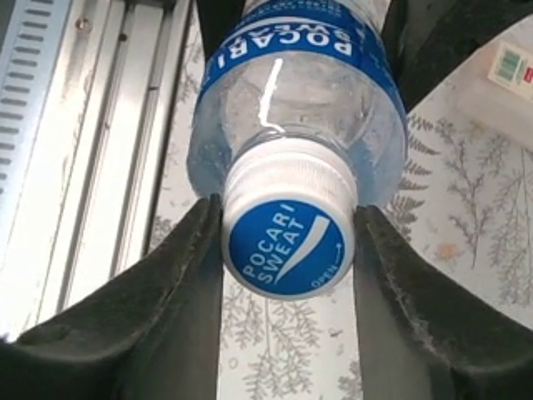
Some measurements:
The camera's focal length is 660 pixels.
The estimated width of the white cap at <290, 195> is 26 mm.
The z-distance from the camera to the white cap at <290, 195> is 133 mm.
